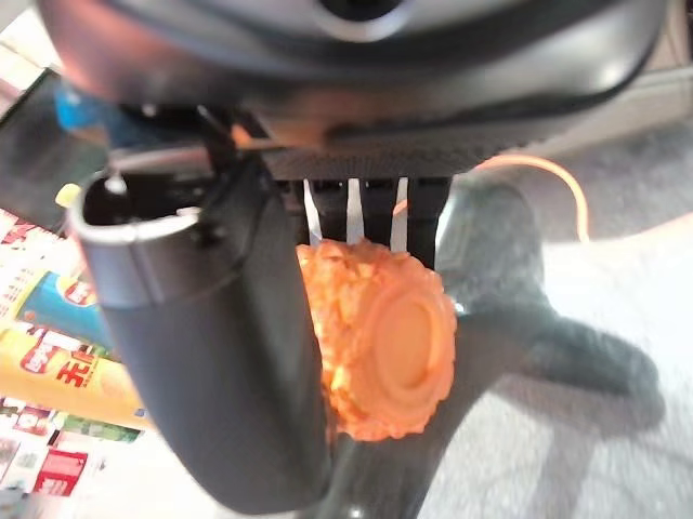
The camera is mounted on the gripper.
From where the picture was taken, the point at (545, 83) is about 4.4 cm away.
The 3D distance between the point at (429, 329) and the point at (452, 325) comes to 1.3 cm.
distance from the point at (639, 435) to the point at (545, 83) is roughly 14.7 cm
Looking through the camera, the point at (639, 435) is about 12.3 cm away.
